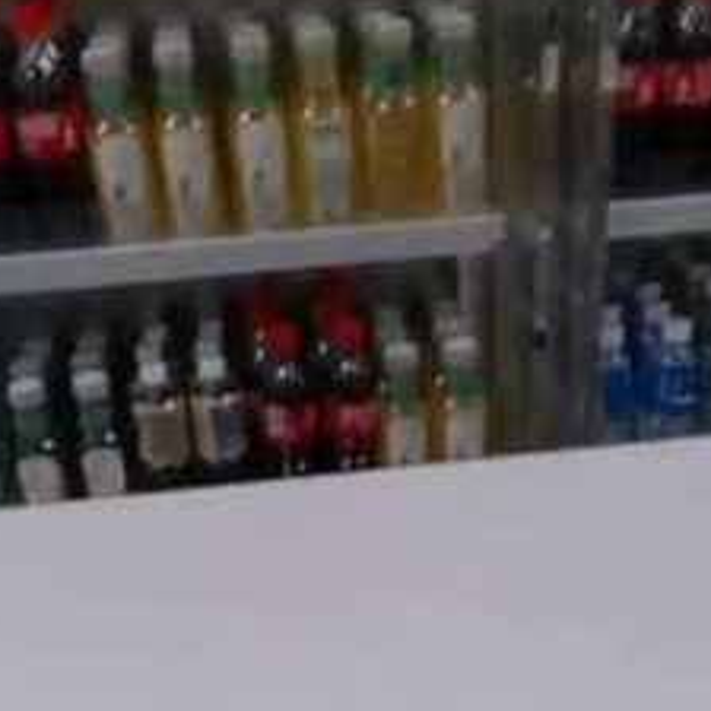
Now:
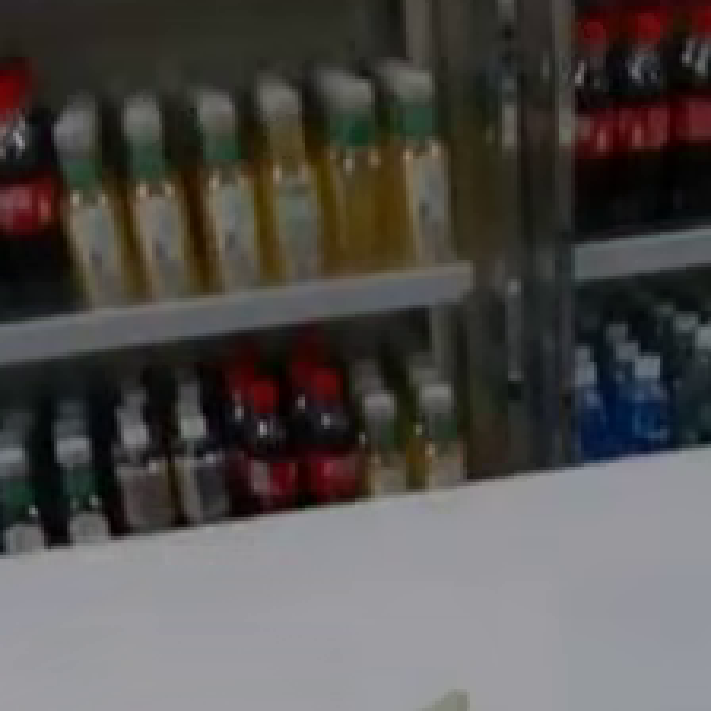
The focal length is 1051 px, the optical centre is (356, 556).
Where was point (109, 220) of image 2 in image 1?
[135, 151]
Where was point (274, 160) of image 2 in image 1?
[307, 96]
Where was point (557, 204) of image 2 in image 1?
[595, 157]
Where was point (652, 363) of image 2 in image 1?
[682, 326]
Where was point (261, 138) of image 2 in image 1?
[295, 73]
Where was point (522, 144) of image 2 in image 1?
[562, 92]
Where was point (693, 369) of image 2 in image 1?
out of view
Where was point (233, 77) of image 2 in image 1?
[269, 8]
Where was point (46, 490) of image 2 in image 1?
[61, 422]
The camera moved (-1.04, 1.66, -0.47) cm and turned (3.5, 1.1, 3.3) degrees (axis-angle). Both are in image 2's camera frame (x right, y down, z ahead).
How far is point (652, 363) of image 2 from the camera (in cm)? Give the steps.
In image 1: (682, 326)
Lens distortion: small
With the camera's turn undone = (682, 326) rotated by (-3.5, -1.1, -3.3) degrees = (645, 376)
Disparity in y = 376 - 363 = 13 px
Pixels from centre = 376 - 556 = -180 px
Depth = (focal length * move down - pixels from centre * move ahead) / disparity = (1051 * 1.66 - (-180) * (-0.47)) / 13 = (1744.66 - 84.6) / 13 = 1660.06 / 13 = 127.7 cm
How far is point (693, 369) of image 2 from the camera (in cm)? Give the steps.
In image 1: out of view, so can't triangulate
Estimated depth ~ 127.4 cm
